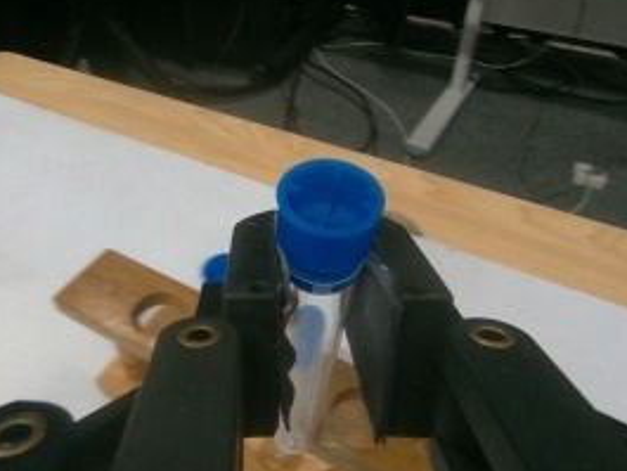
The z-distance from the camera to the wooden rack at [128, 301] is 21.1 centimeters.
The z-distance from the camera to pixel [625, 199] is 137.6 centimeters.
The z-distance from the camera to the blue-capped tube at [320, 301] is 8.3 centimeters.
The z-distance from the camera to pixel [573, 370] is 29.4 centimeters.
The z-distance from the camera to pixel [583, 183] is 141.6 centimeters.
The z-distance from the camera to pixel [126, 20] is 149.6 centimeters.
